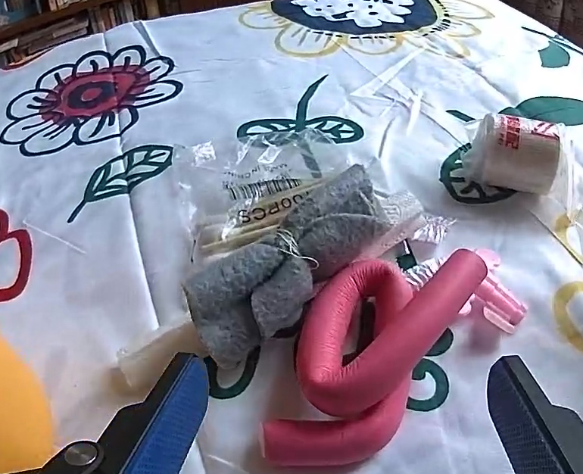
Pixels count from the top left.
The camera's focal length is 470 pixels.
The spot at pixel (40, 59) is at a depth of 15.1 inches.
Out of the spot at pixel (87, 247) and the spot at pixel (208, 342), closest to the camera is the spot at pixel (208, 342).
Depth comparison of the spot at pixel (434, 47) and the spot at pixel (148, 201): the farther is the spot at pixel (434, 47).
